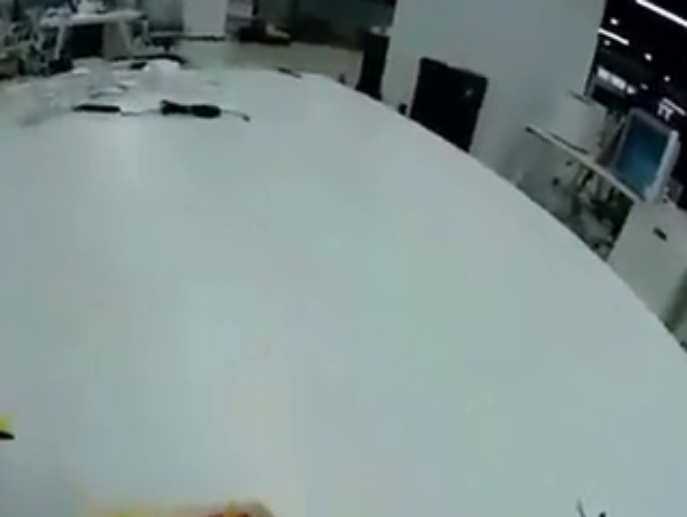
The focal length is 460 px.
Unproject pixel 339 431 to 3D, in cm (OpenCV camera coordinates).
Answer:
(0.0, 14.5, 36.8)

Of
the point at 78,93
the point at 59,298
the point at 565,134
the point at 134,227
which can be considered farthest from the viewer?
the point at 565,134

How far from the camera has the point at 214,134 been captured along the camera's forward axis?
905 millimetres

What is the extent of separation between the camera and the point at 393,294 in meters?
0.562

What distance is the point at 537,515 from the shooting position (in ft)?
1.145

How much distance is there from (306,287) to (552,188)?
2769 millimetres

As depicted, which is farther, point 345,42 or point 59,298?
point 345,42

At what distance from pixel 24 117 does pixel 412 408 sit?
1038 millimetres

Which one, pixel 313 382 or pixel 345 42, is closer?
pixel 313 382

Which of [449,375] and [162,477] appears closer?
[162,477]

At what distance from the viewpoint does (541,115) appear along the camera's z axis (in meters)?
2.485

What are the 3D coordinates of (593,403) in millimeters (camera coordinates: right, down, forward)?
(337, 158, 508)

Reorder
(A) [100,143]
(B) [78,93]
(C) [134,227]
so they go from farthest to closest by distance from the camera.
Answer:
(B) [78,93] → (A) [100,143] → (C) [134,227]

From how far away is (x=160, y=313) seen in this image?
428mm

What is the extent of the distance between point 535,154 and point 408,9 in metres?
1.229

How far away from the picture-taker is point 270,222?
0.630 metres

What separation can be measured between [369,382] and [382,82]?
303.2 cm

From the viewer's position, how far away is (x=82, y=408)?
31.0 centimetres

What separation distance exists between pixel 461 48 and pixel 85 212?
2642 mm

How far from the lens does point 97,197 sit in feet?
1.951

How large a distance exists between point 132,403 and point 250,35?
19.451 ft

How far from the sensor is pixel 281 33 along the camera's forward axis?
17.768ft

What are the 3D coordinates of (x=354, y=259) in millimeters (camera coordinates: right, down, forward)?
(14, 1, 603)
